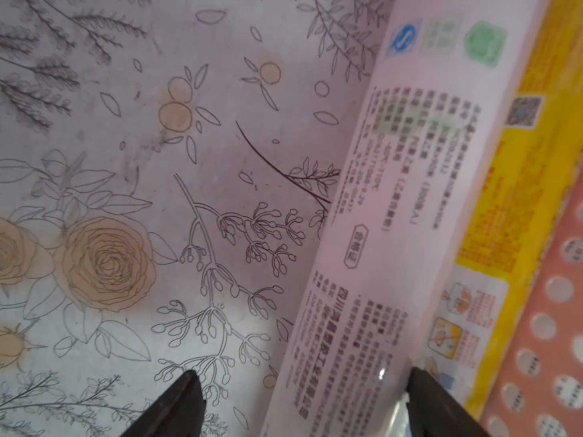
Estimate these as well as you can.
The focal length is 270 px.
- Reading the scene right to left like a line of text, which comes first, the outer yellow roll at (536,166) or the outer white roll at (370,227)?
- the outer yellow roll
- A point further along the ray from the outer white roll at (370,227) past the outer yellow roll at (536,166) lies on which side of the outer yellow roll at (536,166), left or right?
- right
